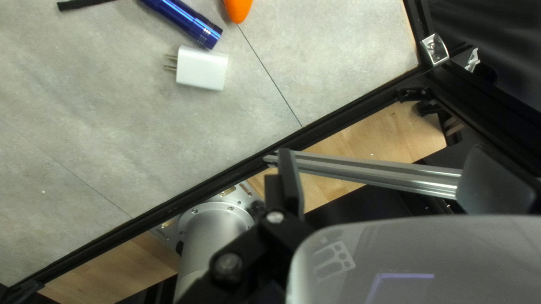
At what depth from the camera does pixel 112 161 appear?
41.4 cm

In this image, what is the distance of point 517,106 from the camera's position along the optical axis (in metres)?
0.264

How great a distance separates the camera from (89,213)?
0.464m

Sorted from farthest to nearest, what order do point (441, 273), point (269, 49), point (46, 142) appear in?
point (46, 142) > point (269, 49) > point (441, 273)

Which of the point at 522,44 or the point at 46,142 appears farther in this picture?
the point at 46,142

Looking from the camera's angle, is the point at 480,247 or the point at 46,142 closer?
the point at 480,247

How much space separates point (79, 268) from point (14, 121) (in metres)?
0.294

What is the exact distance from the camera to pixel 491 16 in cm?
34.7

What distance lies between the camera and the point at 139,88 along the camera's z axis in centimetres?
35.8

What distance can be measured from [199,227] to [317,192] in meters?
0.184

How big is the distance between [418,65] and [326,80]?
11.3cm

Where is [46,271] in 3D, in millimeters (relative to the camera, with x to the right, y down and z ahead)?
(-382, 201, 519)

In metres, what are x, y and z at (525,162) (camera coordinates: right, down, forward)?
(0.191, 0.006, 0.225)

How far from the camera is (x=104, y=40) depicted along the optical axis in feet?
1.068

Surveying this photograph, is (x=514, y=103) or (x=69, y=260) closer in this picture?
(x=514, y=103)

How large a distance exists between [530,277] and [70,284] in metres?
0.685

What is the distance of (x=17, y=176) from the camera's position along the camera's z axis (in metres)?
0.416

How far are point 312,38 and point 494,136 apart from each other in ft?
0.657

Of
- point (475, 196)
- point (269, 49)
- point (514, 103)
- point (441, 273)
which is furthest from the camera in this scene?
point (269, 49)

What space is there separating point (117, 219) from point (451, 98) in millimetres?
481

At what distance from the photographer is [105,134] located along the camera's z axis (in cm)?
39.0

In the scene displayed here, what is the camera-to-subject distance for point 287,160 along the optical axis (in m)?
0.132

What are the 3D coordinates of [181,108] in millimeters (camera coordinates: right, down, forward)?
(-108, -57, 377)
